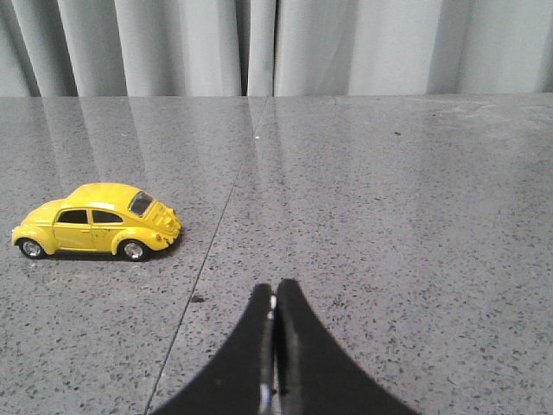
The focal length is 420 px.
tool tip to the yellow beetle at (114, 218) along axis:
0.150 m
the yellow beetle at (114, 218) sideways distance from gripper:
left: 0.105 m
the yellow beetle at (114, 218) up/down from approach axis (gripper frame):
down: 0.037 m
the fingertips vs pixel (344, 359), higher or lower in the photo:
higher
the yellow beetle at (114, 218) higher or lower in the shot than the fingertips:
higher
